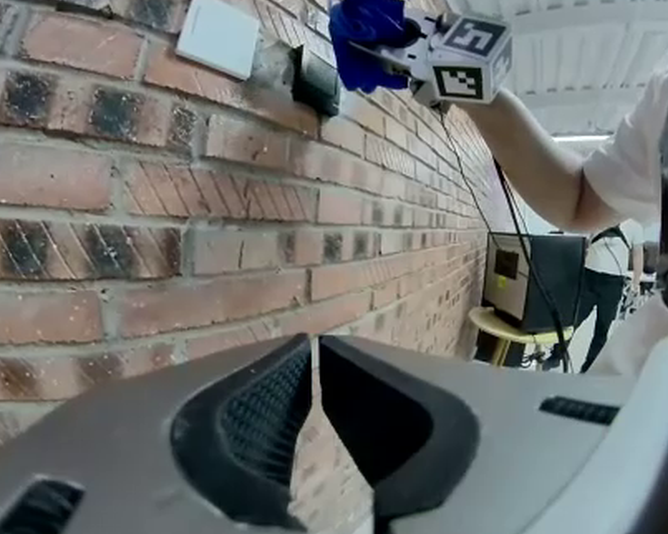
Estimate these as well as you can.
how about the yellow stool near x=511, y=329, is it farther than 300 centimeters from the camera No
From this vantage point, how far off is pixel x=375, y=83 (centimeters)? 29.1
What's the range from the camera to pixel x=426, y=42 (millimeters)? 217
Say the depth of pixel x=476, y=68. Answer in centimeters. 18.0
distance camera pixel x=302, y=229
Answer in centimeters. 34.5
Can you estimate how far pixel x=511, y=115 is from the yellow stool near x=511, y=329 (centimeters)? 132.0
